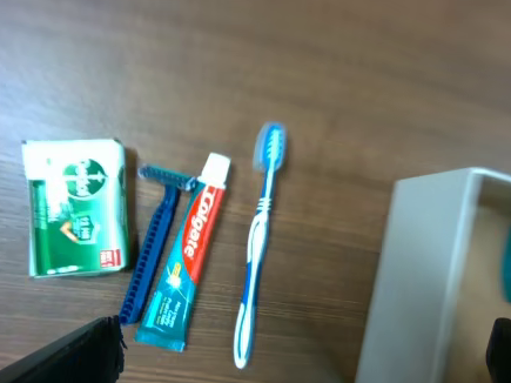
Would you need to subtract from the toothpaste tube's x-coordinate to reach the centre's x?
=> no
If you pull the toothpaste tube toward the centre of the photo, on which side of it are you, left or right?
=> right
